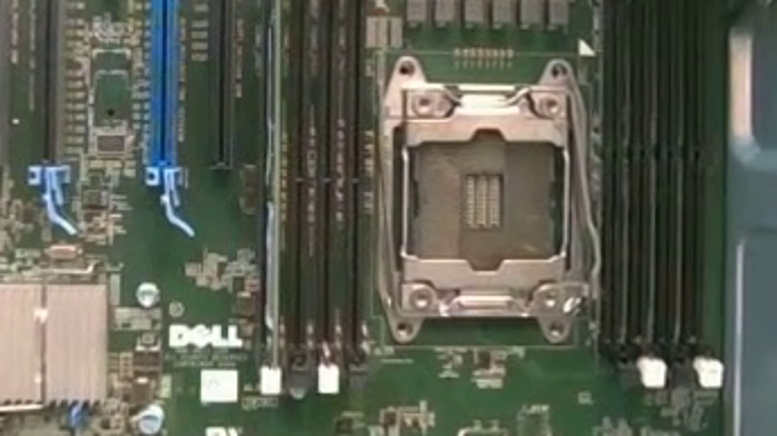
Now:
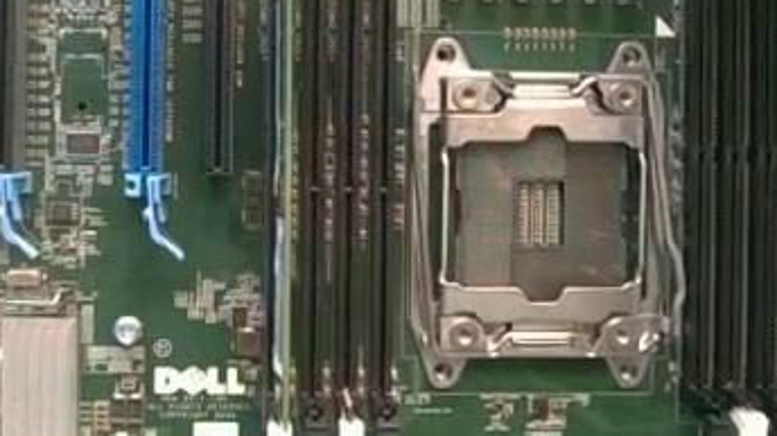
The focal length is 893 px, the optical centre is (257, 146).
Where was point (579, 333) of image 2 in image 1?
[515, 297]
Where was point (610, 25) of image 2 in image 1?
[541, 46]
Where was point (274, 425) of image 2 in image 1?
[266, 370]
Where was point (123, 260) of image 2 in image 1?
[144, 238]
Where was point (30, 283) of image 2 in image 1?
[68, 256]
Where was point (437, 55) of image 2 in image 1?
[399, 71]
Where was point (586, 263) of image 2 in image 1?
[521, 240]
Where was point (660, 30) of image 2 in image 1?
[583, 50]
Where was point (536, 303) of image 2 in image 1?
[480, 273]
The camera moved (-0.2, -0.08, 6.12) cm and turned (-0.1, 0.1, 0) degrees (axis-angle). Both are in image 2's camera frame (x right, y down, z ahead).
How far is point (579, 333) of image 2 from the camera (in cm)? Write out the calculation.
Same point in image 1: (515, 297)
Lens distortion: small
Corrected for the turn = (515, 297) rotated by (0.1, -0.1, 0) degrees = (513, 295)
Shift in x = 513 - 579 = -66 px
Pixels from centre = 513 - 257 = 256 px
Depth = (focal length · move right - pixels from centre · move ahead) / shift = (893 · (-0.2) - 256 · 6.12) / (-66) = (-178.6 - 1566.72) / (-66) = -1745.32 / (-66) = 26.4 cm
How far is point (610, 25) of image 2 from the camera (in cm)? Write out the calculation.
Same point in image 1: (541, 46)
Lens distortion: small
Corrected for the turn = (541, 46) rotated by (0.1, -0.1, 0) degrees = (539, 44)
Shift in x = 539 - 610 = -71 px
Pixels from centre = 539 - 257 = 282 px
Depth = (focal length · move right - pixels from centre · move ahead) / shift = (893 · (-0.2) - 282 · 6.12) / (-71) = (-178.6 - 1725.84) / (-71) = -1904.44 / (-71) = 26.8 cm
